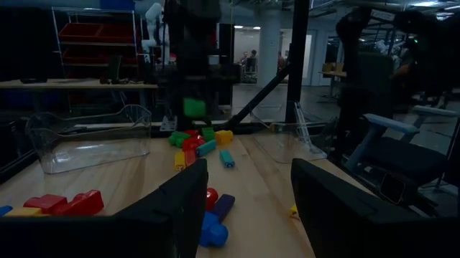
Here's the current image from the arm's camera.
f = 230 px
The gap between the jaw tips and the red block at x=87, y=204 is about 362 mm.
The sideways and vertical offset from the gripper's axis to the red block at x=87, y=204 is 239 mm left and 178 mm down.
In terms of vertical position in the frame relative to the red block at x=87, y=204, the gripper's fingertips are further up.
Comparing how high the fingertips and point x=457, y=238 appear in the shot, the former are higher.
